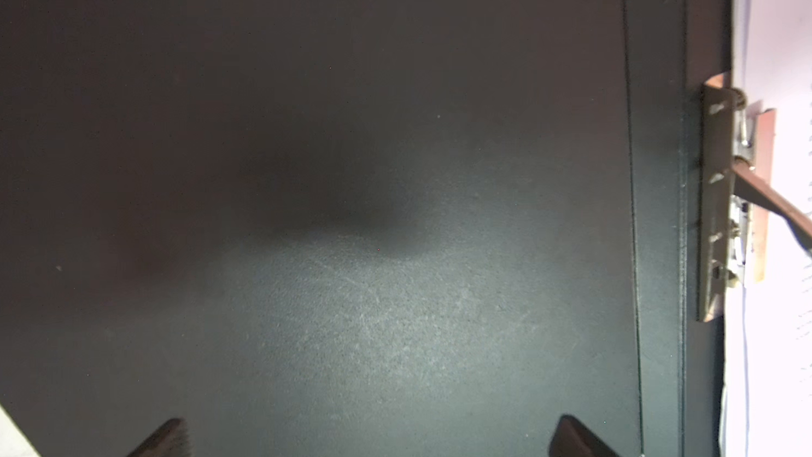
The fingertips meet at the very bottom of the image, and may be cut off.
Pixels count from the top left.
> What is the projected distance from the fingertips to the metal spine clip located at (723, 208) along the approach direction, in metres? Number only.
0.078
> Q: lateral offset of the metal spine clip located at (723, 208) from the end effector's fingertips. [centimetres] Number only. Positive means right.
15.2
